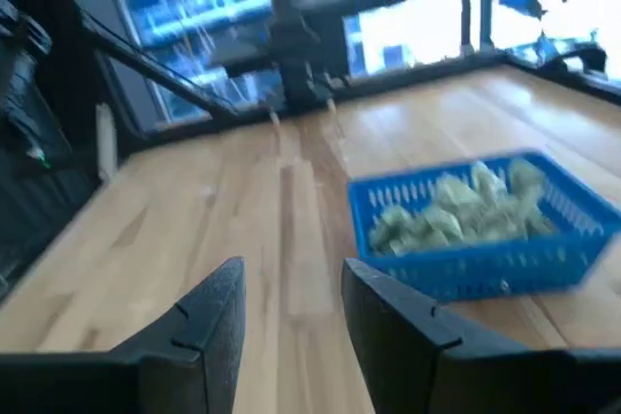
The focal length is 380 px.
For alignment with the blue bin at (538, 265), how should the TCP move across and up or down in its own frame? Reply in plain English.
The gripper should go 0.161 metres right and 0.059 metres down.
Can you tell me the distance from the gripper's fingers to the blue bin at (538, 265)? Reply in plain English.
I estimate 0.204 metres.
